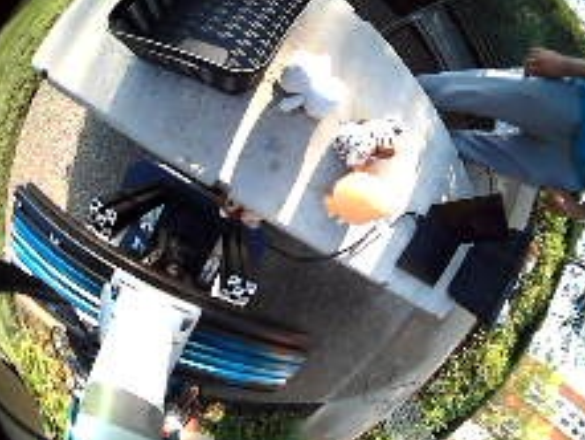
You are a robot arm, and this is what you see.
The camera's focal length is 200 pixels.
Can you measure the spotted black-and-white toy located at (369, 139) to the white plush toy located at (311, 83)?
16.4 centimeters
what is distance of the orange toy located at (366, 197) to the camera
39.7 centimeters
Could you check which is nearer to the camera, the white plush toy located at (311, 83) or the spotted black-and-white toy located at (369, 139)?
The white plush toy
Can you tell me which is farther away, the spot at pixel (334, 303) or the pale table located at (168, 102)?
The spot at pixel (334, 303)
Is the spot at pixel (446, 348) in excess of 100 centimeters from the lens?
Yes
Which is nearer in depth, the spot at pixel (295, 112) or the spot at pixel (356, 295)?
The spot at pixel (295, 112)
